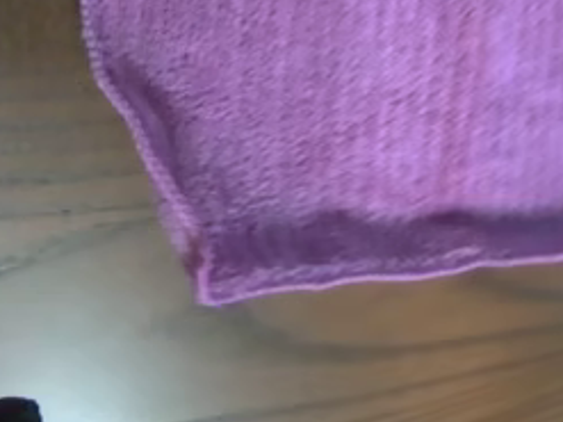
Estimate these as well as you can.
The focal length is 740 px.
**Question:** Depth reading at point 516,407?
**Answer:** Approximately 12 in

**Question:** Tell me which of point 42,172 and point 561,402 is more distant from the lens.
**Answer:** Point 561,402

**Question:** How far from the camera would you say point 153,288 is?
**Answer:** Approximately 10 in

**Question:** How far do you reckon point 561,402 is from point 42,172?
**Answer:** Approximately 9 in

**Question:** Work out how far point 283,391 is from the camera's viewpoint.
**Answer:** Approximately 11 in

